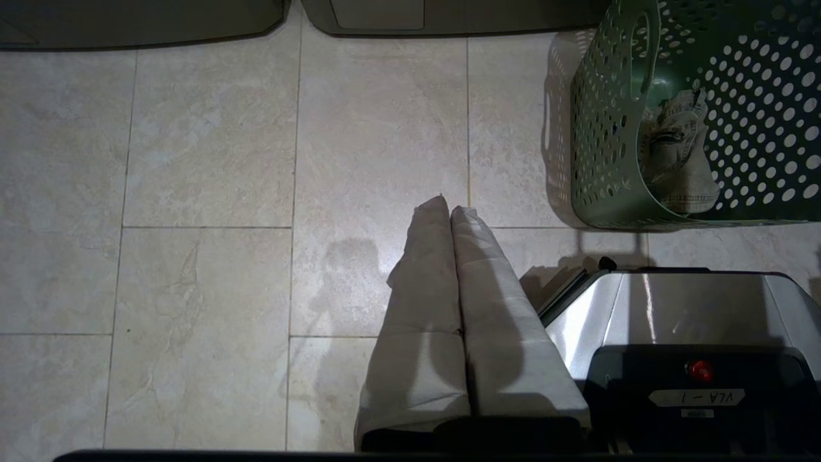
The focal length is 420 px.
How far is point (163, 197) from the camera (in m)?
0.85
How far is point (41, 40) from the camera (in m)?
0.82
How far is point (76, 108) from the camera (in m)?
0.87
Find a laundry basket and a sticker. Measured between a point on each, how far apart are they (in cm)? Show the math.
Laundry basket: pixel (734, 49), depth ≈ 67.8 cm
Sticker: pixel (719, 396), depth ≈ 52.9 cm
Difference across the image ≈ 53.6 cm
Depth difference = 67.8 − 52.9 = 14.9 cm
Total distance = √(difference across the image² + depth difference²) = √(53.6² + 14.9²) = 55.6 cm
